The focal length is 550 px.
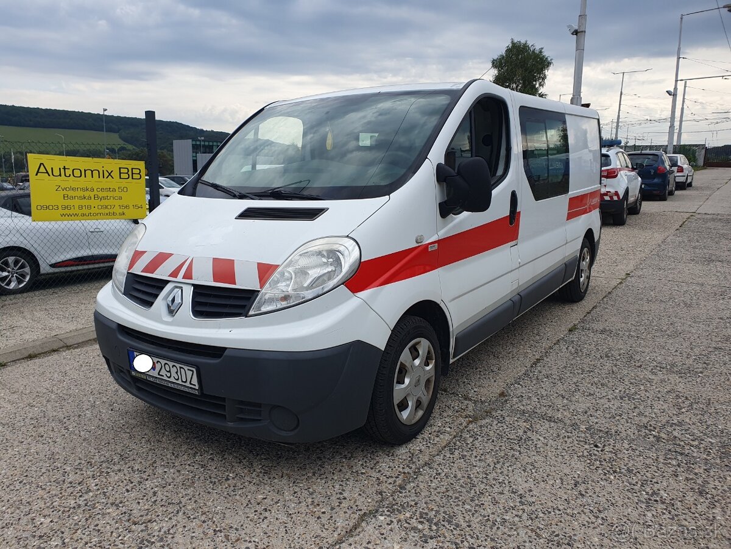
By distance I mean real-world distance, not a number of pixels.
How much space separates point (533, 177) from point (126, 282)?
2889mm

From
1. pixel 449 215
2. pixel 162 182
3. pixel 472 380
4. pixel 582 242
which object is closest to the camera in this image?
pixel 449 215

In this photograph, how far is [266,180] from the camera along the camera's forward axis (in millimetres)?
3172

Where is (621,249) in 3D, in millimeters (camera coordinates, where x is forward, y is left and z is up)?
(9219, -4317, 417)

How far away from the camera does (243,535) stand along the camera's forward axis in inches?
86.9

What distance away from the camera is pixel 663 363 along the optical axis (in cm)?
406

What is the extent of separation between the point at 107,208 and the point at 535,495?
19.5 feet

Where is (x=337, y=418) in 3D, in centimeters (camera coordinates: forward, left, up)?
(244, 12, -65)

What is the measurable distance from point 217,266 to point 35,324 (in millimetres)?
3628

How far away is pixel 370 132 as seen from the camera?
10.3 feet

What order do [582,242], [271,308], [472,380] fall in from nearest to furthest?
1. [271,308]
2. [472,380]
3. [582,242]

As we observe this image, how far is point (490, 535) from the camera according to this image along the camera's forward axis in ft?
7.25

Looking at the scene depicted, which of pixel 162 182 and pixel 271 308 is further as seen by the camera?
pixel 162 182

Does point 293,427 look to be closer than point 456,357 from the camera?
Yes

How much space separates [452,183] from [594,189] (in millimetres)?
3663

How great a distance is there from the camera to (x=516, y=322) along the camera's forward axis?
5.15 meters

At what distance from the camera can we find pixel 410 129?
3.08 metres

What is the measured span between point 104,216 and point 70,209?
1.33 ft

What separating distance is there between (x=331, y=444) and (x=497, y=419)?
101 cm

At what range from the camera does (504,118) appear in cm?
372

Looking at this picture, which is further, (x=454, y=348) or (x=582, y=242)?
(x=582, y=242)

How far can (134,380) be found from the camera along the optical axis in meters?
2.78

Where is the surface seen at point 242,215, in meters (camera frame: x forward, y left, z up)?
(2.79, 0.63, 0.30)
